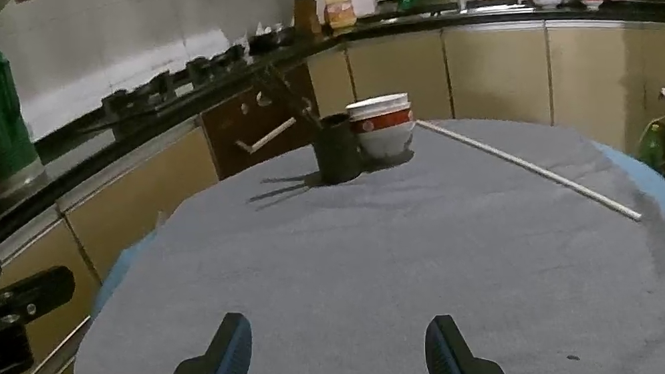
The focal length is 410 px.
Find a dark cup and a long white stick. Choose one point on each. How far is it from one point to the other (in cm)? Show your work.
Dark cup: at (336, 148), depth ≈ 68.3 cm
Long white stick: at (589, 193), depth ≈ 48.7 cm
Difference in the image plane ≈ 35.7 cm
Depth difference = 68.3 − 48.7 = 19.6 cm
Distance = √(difference in the image plane² + depth difference²) = √(35.7² + 19.6²) = 40.7 cm
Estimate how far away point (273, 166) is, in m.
0.851
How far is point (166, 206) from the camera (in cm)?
84.6
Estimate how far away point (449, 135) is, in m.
0.783
